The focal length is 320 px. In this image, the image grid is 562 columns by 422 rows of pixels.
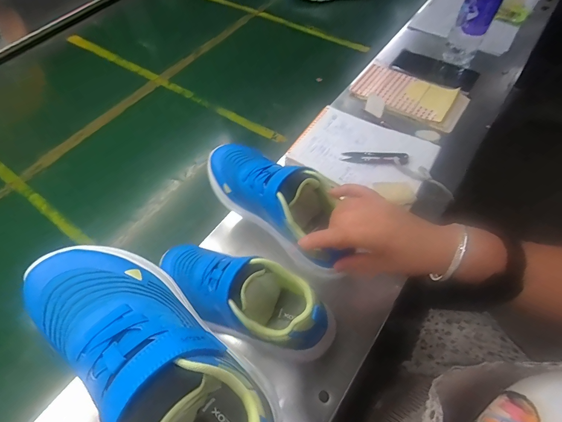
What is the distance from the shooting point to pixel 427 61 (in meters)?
0.639

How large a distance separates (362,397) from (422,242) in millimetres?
269

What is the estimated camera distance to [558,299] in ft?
1.119

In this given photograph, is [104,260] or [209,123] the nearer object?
[104,260]

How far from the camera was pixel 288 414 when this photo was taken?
0.345m

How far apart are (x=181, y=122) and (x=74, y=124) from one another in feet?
1.714

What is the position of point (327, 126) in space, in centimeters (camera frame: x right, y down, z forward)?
(8.3, -15.0, 55.7)

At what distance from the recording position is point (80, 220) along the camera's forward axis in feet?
2.157

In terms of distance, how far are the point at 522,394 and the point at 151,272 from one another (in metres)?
0.306

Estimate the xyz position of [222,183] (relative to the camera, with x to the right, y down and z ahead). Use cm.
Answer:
(-7.5, -3.5, 40.1)

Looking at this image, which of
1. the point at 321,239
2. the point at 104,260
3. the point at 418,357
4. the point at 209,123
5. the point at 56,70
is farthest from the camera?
the point at 56,70

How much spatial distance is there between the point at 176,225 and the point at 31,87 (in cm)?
69.5

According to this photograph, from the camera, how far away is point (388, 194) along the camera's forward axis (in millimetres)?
466

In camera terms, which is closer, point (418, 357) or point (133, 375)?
point (133, 375)

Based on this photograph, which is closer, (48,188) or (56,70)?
(48,188)

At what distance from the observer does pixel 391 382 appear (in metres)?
0.449

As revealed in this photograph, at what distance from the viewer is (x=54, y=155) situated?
60.3cm

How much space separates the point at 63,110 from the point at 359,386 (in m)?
1.030

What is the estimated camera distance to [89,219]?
2.169 feet

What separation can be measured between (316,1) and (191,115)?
521mm

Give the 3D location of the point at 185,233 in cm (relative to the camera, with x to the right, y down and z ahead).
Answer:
(-15.9, 3.8, 52.3)

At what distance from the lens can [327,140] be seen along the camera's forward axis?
538 millimetres

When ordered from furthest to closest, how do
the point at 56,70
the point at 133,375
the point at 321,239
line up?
1. the point at 56,70
2. the point at 321,239
3. the point at 133,375
